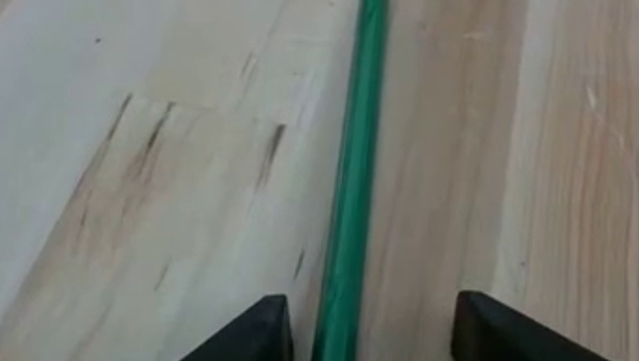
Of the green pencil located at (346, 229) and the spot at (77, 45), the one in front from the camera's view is the green pencil located at (346, 229).
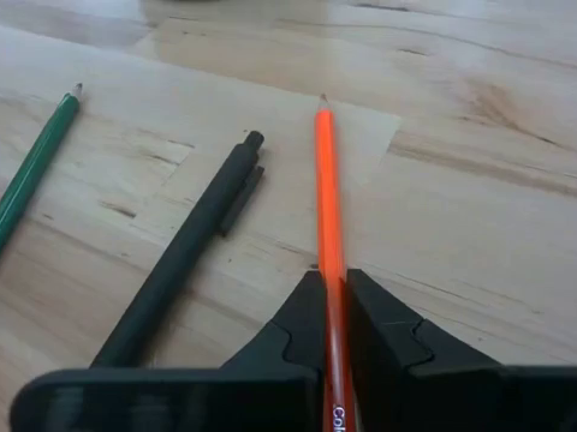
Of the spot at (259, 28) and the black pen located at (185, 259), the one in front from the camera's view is the black pen located at (185, 259).
